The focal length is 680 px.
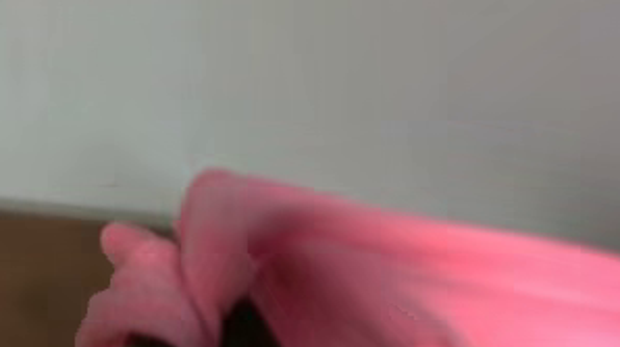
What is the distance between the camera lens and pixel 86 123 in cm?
54.7

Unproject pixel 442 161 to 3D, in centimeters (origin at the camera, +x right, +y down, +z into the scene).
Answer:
(10.7, -1.2, 60.0)

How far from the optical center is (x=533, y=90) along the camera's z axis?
558mm

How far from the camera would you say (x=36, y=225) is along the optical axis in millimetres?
571

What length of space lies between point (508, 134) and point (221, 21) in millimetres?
254

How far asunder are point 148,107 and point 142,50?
0.054m

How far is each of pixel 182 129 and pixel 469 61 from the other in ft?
0.762

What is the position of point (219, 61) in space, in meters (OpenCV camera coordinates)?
(-0.071, -0.087, 0.517)

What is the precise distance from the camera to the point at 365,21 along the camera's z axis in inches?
19.83

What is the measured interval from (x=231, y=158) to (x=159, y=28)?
0.140 meters

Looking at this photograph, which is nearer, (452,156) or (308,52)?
(308,52)

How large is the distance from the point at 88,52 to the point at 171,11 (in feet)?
0.252

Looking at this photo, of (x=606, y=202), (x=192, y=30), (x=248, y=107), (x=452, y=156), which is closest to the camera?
(x=192, y=30)

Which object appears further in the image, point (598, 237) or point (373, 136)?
point (598, 237)

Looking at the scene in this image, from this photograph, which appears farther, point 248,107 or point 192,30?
point 248,107

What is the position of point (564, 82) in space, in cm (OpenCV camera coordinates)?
(19.1, -7.2, 55.4)

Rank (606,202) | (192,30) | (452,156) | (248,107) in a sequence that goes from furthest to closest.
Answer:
(606,202), (452,156), (248,107), (192,30)

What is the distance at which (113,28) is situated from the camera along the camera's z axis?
49.0cm

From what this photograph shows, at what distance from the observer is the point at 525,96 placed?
1.839 feet

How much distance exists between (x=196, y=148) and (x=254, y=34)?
4.85 inches

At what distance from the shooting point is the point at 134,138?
561 mm

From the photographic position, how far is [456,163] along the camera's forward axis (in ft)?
1.977

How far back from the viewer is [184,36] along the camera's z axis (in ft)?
1.637
